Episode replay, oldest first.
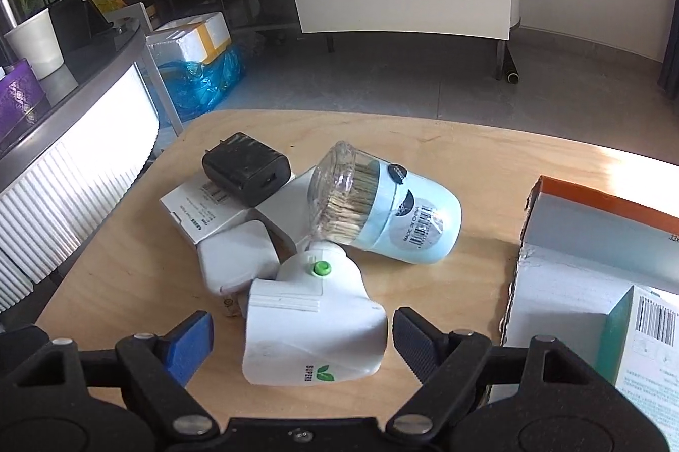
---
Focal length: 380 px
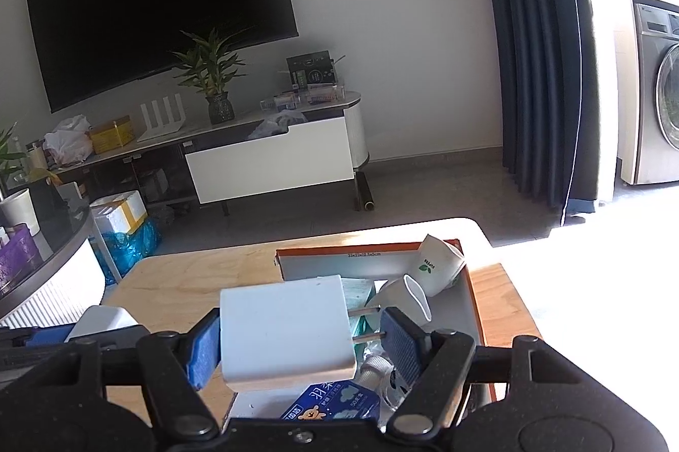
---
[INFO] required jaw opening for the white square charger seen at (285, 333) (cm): 4.3
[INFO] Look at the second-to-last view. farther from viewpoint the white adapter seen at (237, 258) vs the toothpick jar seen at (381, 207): white adapter
